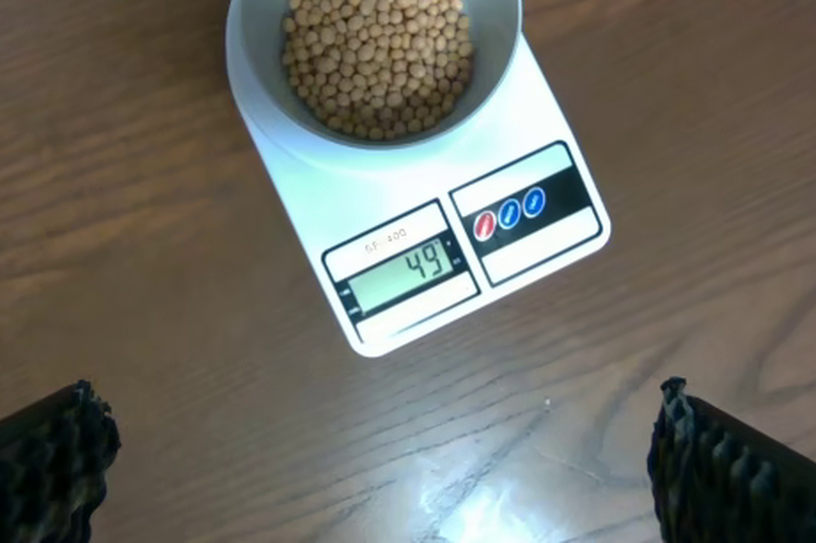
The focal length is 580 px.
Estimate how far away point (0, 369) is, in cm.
30.8
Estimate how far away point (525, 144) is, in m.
0.301
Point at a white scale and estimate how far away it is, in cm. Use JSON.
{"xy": [426, 267], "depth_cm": 29.9}
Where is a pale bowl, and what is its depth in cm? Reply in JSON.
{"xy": [375, 27], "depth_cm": 26.7}
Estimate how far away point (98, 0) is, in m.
0.323
